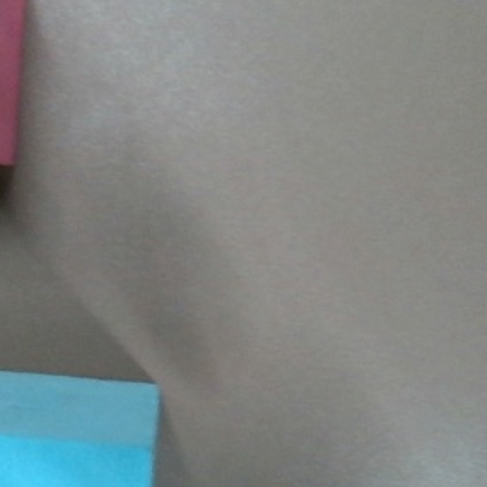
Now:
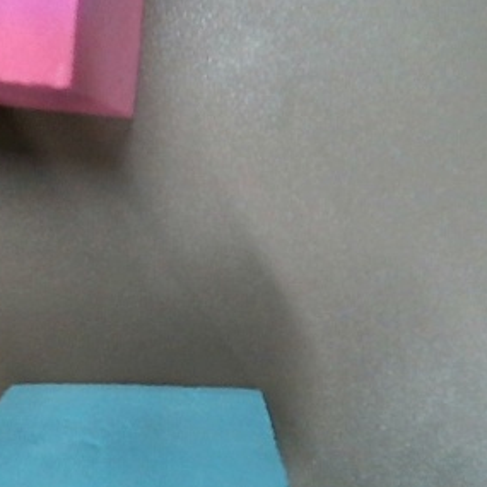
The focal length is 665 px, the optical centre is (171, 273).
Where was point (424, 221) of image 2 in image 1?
[232, 237]
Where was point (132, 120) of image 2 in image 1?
[13, 166]
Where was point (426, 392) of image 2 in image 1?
[242, 367]
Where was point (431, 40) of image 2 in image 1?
[229, 106]
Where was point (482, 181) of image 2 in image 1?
[272, 208]
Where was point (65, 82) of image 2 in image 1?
out of view
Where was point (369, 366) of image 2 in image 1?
[199, 349]
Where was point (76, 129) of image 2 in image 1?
out of view
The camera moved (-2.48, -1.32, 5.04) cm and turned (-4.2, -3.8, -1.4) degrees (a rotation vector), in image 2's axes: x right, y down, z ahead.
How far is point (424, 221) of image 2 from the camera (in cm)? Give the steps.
Match in image 1: (232, 237)
Lens distortion: small
Corrected for the turn = (232, 237) rotated by (4.2, 3.8, 1.4) degrees = (279, 189)
Disparity in x = 279 - 424 = -145 px
Pixels from centre = 279 - 171 = 108 px
Depth = (focal length * move right - pixels from centre * move ahead) / disparity = (665 * (-2.48) - 108 * 5.04) / (-145) = (-1649.2 - 544.32) / (-145) = -2193.52 / (-145) = 15.1 cm
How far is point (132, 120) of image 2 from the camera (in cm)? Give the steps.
Match in image 1: (13, 166)
Lens distortion: small
Corrected for the turn = (13, 166) rotated by (4.2, 3.8, 1.4) degrees = (60, 114)
Disparity in x = 60 - 132 = -72 px
Pixels from centre = 60 - 171 = -111 px
Depth = (focal length * move right - pixels from centre * move ahead) / disparity = (665 * (-2.48) - (-111) * 5.04) / (-72) = (-1649.2 - (-559.44)) / (-72) = -1089.76 / (-72) = 15.1 cm
